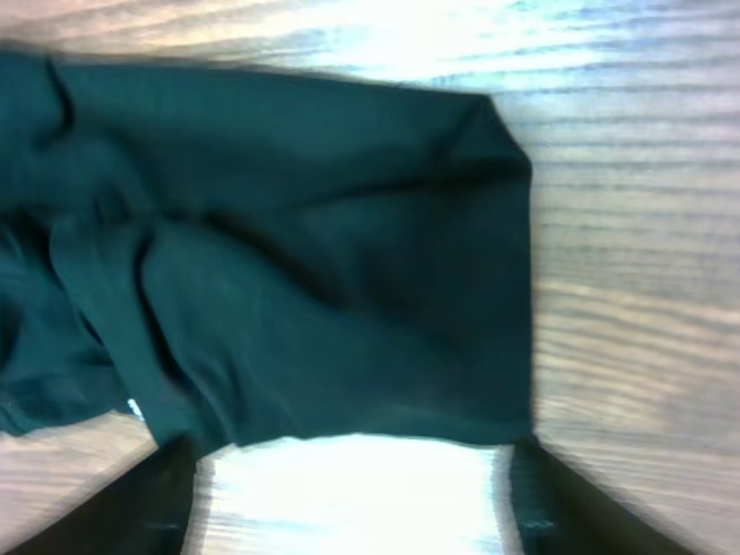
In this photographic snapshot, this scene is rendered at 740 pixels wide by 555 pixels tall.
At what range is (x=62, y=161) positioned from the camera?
0.248 metres

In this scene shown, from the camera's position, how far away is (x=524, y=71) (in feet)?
0.678

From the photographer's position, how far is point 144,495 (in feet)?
0.218

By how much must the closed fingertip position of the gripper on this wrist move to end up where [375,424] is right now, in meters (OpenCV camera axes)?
(0.006, 0.044, 0.172)

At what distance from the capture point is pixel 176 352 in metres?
0.256

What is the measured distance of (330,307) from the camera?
0.237 metres

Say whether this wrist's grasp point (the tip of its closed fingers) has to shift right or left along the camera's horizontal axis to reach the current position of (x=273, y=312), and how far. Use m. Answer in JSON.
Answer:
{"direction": "left", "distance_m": 0.043}

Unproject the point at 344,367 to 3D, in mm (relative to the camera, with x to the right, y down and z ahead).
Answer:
(-13, 44, 243)

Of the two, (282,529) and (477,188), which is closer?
(477,188)

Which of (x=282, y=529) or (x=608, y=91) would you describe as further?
(x=282, y=529)

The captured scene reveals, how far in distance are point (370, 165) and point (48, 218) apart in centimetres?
17.4

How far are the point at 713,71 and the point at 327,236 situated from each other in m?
0.168

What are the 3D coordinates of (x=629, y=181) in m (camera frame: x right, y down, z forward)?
(0.109, -0.041, 0.213)

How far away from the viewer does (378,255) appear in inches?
9.20

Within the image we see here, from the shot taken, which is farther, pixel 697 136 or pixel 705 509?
pixel 705 509

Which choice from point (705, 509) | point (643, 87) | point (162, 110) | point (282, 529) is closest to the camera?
point (643, 87)

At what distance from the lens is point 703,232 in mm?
215

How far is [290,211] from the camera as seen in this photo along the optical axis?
0.237 meters

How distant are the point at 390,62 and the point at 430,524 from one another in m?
0.253

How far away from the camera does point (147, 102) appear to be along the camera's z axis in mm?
234

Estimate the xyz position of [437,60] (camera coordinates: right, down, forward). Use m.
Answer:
(0.028, -0.091, 0.211)

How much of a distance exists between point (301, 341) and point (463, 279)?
8.2 cm

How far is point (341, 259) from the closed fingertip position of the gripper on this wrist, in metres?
0.148

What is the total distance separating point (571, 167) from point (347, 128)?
0.321 feet

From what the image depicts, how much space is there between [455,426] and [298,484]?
0.364ft

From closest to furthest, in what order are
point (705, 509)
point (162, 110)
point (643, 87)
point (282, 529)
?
point (643, 87)
point (162, 110)
point (705, 509)
point (282, 529)

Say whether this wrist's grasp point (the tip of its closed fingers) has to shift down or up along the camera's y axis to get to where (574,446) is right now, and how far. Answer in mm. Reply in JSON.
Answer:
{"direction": "down", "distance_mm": 52}
